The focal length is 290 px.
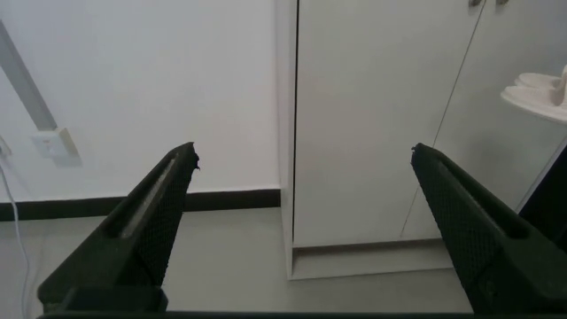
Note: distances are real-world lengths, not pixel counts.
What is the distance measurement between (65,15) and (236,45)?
29.3 centimetres

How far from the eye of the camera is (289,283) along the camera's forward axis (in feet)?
1.989

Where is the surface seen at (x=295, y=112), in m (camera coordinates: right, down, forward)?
(0.016, -0.063, 0.367)

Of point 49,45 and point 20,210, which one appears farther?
point 20,210

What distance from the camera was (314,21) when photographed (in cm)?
30.5

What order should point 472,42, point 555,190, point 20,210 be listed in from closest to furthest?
point 472,42 < point 555,190 < point 20,210

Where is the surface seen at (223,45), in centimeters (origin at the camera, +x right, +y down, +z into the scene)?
(-11.0, -21.7, 53.6)

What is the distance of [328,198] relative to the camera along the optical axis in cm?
46.4

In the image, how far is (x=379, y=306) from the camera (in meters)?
0.570

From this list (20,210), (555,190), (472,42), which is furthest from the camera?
(20,210)

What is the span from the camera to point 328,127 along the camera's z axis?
38.4 cm

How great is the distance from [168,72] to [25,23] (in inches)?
9.45

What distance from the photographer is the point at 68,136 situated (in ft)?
1.994

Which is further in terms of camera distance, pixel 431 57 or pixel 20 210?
pixel 20 210

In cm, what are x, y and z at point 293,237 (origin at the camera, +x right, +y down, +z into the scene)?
(1.9, 13.3, 51.2)

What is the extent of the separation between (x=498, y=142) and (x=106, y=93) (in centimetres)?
69.1

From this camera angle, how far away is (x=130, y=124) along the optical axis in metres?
0.607

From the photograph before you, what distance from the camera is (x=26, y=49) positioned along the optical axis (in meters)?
0.512

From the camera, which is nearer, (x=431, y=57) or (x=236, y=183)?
(x=431, y=57)

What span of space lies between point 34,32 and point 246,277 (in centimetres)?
60.3

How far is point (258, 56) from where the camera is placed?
550 millimetres

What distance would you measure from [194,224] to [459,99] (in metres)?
0.607

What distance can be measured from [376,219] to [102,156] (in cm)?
59.6
